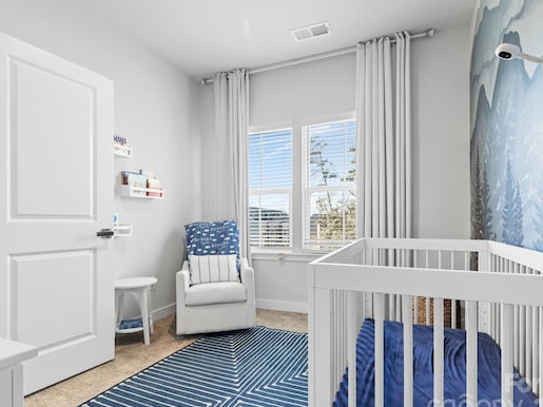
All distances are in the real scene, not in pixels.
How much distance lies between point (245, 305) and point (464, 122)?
2.36 meters

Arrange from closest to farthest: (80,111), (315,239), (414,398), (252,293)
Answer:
1. (414,398)
2. (80,111)
3. (252,293)
4. (315,239)

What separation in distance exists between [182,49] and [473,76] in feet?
8.10

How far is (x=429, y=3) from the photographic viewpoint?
8.37 feet

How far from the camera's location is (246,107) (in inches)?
142

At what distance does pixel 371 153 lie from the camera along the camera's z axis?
3027 millimetres

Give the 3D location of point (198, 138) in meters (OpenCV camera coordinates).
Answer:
(-0.82, -0.73, 3.91)

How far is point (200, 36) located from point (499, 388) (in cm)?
310

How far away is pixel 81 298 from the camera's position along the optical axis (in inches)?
84.4

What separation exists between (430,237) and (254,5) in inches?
91.3

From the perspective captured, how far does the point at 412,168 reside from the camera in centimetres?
298

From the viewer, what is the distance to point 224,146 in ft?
12.1

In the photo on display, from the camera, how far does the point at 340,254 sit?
1387 millimetres

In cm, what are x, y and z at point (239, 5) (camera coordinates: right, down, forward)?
(-23, -145, 256)

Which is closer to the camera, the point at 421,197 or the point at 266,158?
the point at 421,197

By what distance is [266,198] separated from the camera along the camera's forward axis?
3.67 metres

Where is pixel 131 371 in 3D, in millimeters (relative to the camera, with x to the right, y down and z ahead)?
(-874, 1050, 2132)

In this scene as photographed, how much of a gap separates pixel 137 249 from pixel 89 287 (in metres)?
0.82

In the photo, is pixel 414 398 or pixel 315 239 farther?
pixel 315 239

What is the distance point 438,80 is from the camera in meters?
2.93

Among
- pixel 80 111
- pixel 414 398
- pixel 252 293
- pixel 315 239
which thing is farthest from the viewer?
pixel 315 239

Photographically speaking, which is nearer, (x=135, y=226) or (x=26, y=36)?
(x=26, y=36)

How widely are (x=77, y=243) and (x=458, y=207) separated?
2860 mm
